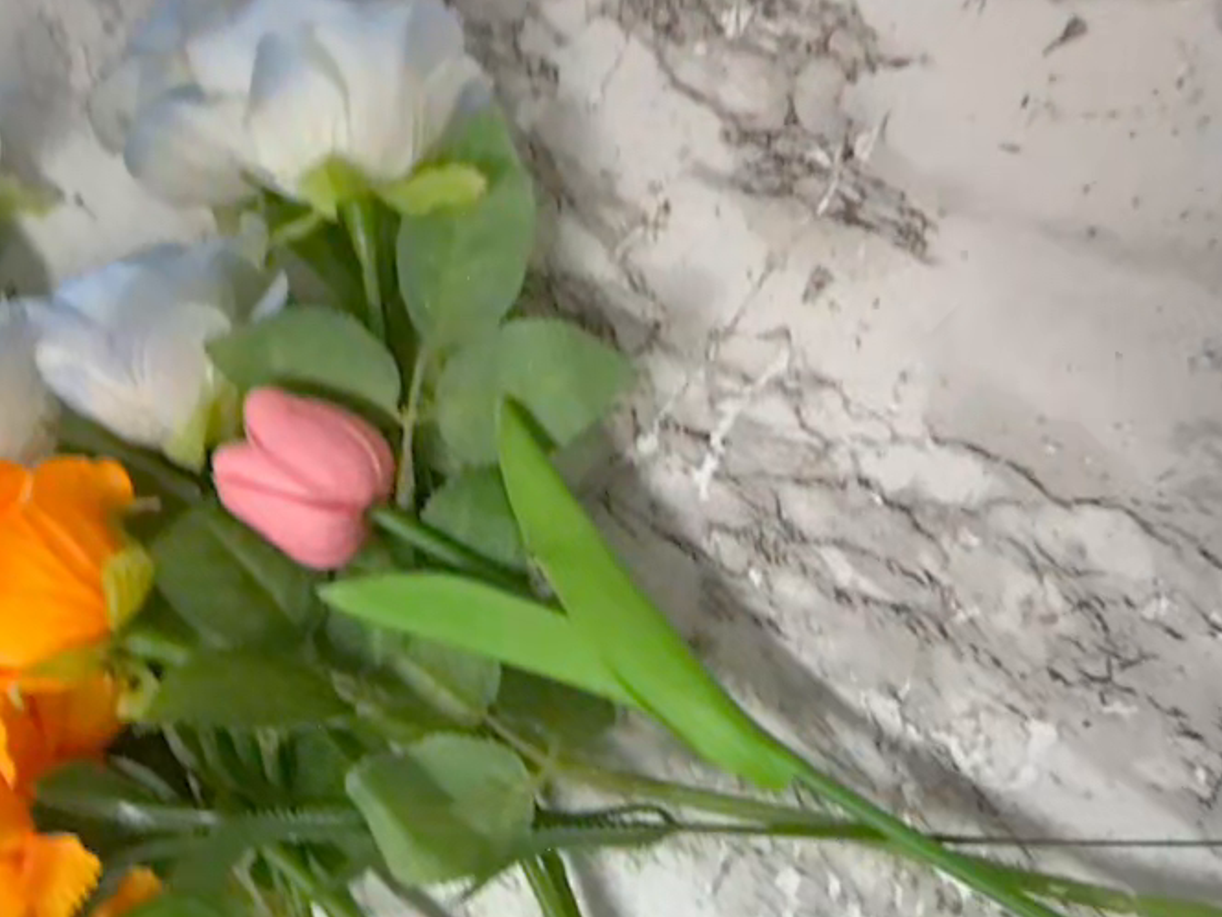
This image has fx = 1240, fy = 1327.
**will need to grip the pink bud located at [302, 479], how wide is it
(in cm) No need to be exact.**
3 cm.

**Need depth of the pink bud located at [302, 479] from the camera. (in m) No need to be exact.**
0.29 m.

